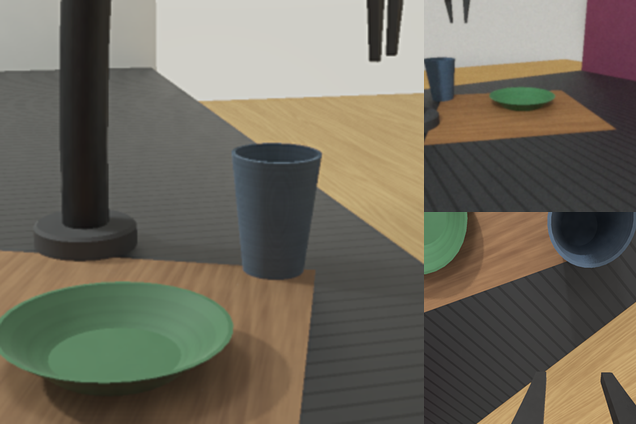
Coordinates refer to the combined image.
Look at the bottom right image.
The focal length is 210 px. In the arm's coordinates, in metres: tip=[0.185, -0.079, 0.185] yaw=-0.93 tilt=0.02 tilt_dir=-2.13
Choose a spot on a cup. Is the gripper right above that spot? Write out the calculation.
Cup: pixel (591, 236)
Going straight down, the gripper lands at: (562, 294)
Offset right in the image ≈ 0.033 m
Offset up in the image ≈ 0.076 m
Image right, in the arm's axes = (cos(yaw), sin(yaw)) = (cos(-0.93), sin(-0.93)) = (0.598, -0.802)
Image up, in the arm's axes = (-sin(yaw), cos(yaw)) = (0.802, 0.598)
Move = offset right · image right + offset up · image up = 0.033 · (0.598, -0.802) + 0.076 · (0.802, 0.598) = (0.081, 0.019) m
New position = tip + move = (0.185, -0.079) + (0.081, 0.019) = (0.266, -0.060) m
Length of the move = √(0.081² + 0.019²) = 0.083 m
Lined up (within 0.02 m)? 0.083 ≥ 0.02, so no
